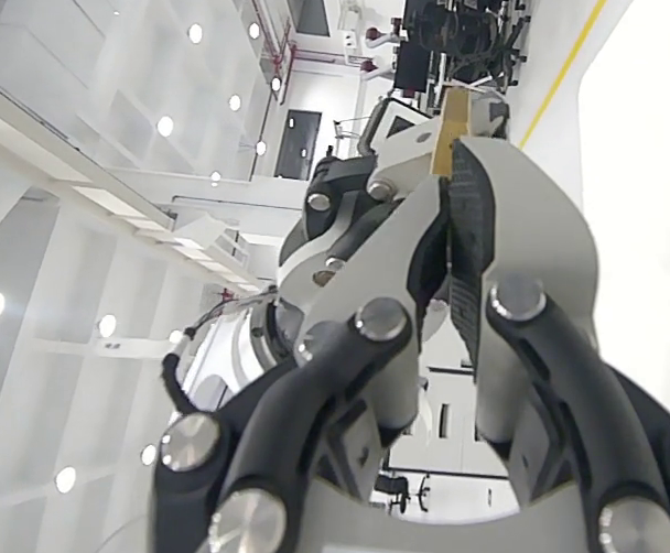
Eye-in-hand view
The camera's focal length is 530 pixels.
foreground pick, the surface at column 331, row 75 vs the surface at column 40, row 355: The surface at column 40, row 355.
camera-to-surface at column 553, row 14 distance: 3.30 metres.
the surface at column 662, row 51 range from camera: 0.39 metres.
estimated depth of the surface at column 36, row 218: 4.54 metres.
measured distance the surface at column 331, row 75 to the surface at column 283, row 55: 0.73 metres.
camera-to-surface at column 283, row 55 distance: 7.02 metres.
the surface at column 25, row 367 range from camera: 4.76 metres.
